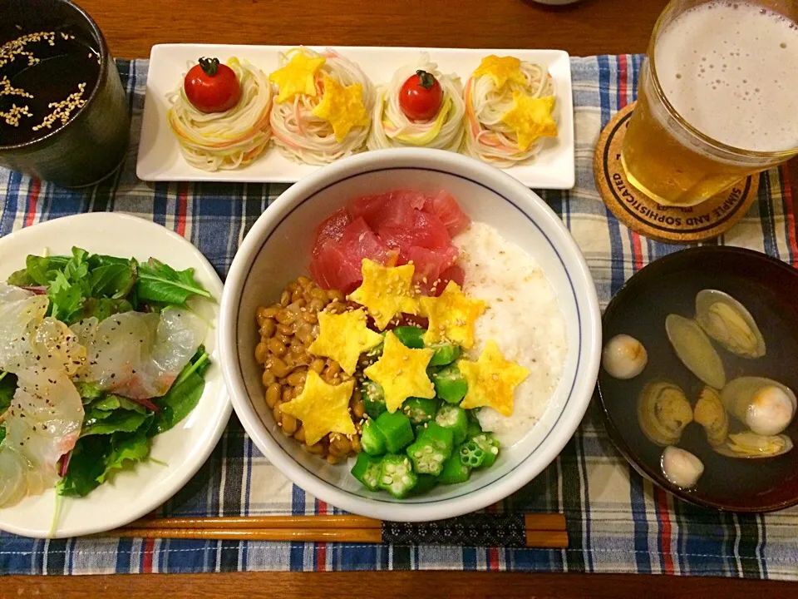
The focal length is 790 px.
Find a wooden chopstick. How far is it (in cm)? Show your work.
Position in the image: (312, 530)
Endpoints: (110, 533), (565, 530)
Size in the image = √((565 - 110)² + (533 - 530)²) = 455 px
Real size ≈ 22.7 cm
Depth = focal length × real size / size in the image = 790 × 22.7 / 455 = 39.4 cm
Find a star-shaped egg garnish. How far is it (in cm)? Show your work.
Position in the image: (401, 373)
Endpoints: (387, 334), (411, 396)
Size in the image = √((411 - 387)² + (396 - 334)²) = 66 px
Real size ≈ 3.0 cm
Depth = focal length × real size / size in the image = 790 × 3.0 / 66 = 35.9 cm
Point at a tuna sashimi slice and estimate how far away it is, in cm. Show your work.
Position in the image: (388, 208)
Endpoints: (347, 212), (429, 198)
Size in the image = √((429 - 347)² + (212 - 198)²) = 83 px
Real size ≈ 4.0 cm
Depth = focal length × real size / size in the image = 790 × 4.0 / 83 = 38.1 cm
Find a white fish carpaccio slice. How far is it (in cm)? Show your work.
Position in the image: (139, 350)
Endpoints: (79, 372), (204, 337)
Size in the image = √((204 - 79)² + (372 - 337)²) = 130 px
Real size ≈ 6.5 cm
Depth = focal length × real size / size in the image = 790 × 6.5 / 130 = 39.5 cm
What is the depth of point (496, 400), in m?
0.357
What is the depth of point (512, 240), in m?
0.390
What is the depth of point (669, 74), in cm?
38.8
